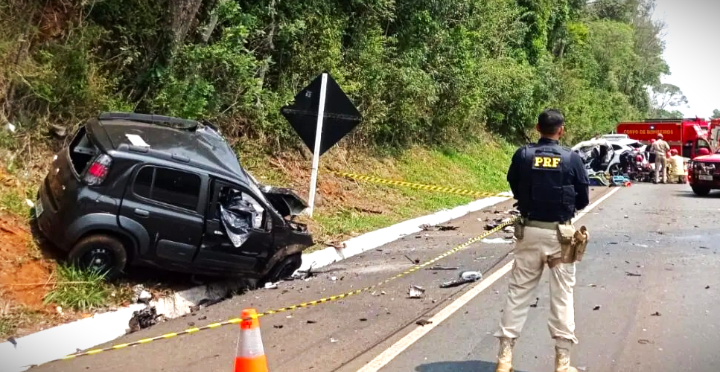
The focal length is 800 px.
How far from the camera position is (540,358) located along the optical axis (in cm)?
645

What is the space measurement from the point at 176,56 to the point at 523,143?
2761 centimetres

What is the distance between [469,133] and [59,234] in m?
23.1

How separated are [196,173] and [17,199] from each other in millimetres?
2188

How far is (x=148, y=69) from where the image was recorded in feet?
40.2

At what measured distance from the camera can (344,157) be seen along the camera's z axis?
18756mm

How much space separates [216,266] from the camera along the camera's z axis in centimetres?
875

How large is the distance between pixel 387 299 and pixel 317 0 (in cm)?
948

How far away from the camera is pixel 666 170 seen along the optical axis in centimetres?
2926

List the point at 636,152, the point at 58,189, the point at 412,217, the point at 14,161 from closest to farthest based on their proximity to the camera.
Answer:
the point at 58,189 → the point at 14,161 → the point at 412,217 → the point at 636,152

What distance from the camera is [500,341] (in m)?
5.90

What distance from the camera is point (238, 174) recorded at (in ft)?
30.1

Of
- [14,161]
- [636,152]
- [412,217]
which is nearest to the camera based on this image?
[14,161]

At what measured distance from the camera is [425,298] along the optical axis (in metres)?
8.88

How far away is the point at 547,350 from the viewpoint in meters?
6.68

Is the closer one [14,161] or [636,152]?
[14,161]

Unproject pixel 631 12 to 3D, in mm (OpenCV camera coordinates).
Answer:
(26150, -16774, 77109)

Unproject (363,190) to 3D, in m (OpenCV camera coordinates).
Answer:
(0.08, 0.10, 17.06)

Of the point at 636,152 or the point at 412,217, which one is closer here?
the point at 412,217

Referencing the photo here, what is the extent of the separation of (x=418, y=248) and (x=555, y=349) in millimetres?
7093

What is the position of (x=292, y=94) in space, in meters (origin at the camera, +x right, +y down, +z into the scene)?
(-1.36, -1.85, 16.24)

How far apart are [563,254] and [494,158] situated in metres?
24.5

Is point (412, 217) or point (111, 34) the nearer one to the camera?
point (111, 34)
